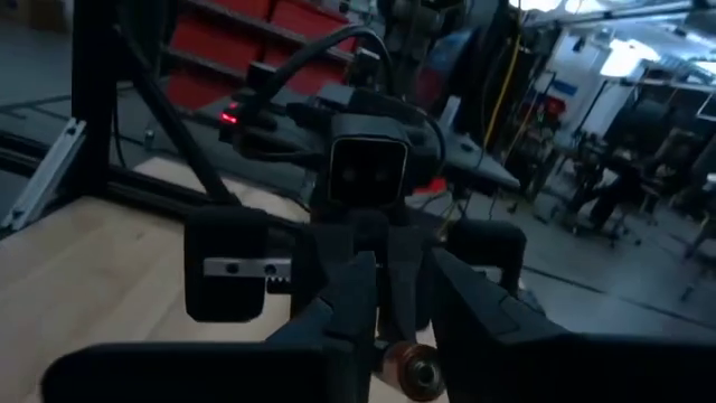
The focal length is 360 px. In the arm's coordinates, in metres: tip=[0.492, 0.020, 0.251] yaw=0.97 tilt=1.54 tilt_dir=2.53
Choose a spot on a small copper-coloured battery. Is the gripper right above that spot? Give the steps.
Small copper-coloured battery: pixel (408, 373)
Spot straight below the gripper: below the picture
Offset right in the picture: about 0.014 m
Offset up in the picture: about -0.011 m (measured in the arm's xy plane; from this camera angle, the point appears above the landing spot)
Picture right, in the arm's axes = (cos(yaw), sin(yaw)) = (cos(0.97), sin(0.97)) = (0.565, 0.825)
Picture up, in the arm's axes = (-sin(yaw), cos(yaw)) = (-0.825, 0.565)
Move = offset right * picture right + offset up * picture up = 0.014 * (0.565, 0.825) + (-0.011) * (-0.825, 0.565) = (0.017, 0.005) m
Goal = tip + move = (0.492, 0.020) + (0.017, 0.005) = (0.509, 0.025) m
Length of the move = sqrt(0.017^2 + 0.005^2) = 0.018 m
Lined up (within 0.02 m)? 0.018 < 0.02, so yes
